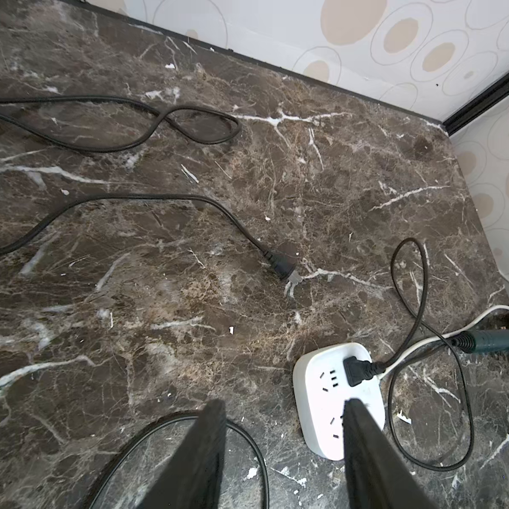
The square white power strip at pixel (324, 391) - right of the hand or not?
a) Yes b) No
a
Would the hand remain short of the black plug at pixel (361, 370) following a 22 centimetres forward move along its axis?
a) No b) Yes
a
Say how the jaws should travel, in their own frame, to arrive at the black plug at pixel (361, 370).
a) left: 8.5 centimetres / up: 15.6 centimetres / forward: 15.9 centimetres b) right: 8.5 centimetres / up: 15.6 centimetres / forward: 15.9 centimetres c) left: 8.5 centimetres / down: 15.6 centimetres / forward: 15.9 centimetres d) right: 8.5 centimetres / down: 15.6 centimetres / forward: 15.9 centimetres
d
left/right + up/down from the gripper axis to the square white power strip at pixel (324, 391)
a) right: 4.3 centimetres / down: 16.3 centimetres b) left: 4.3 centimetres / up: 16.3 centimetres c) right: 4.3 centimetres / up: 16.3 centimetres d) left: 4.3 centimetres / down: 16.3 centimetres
a
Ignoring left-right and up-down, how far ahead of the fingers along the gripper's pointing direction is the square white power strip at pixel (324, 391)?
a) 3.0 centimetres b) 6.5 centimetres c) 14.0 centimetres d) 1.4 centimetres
c
